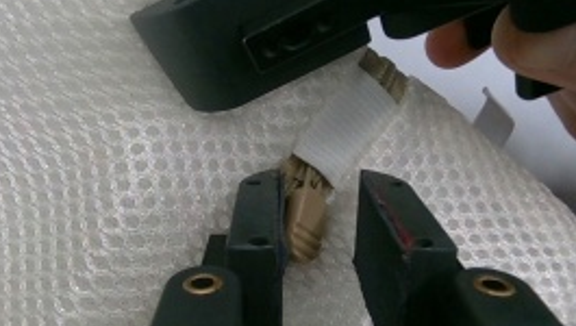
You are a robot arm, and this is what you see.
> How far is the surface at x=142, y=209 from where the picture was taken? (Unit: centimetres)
10.9
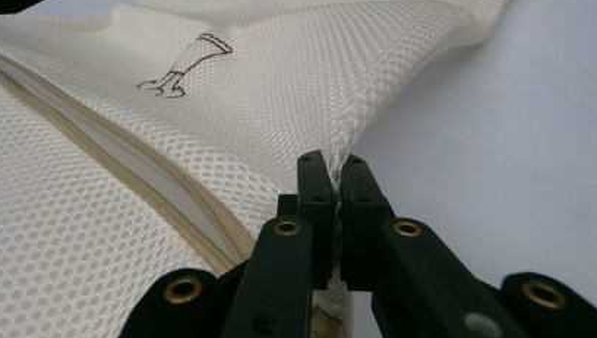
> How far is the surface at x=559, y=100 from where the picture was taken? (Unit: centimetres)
19.3
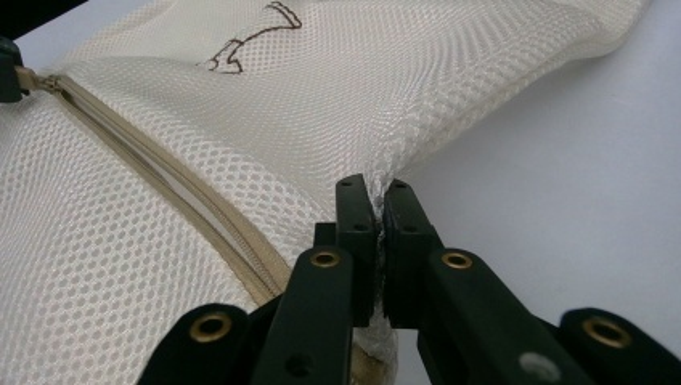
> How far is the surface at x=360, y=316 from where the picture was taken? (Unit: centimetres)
8.3
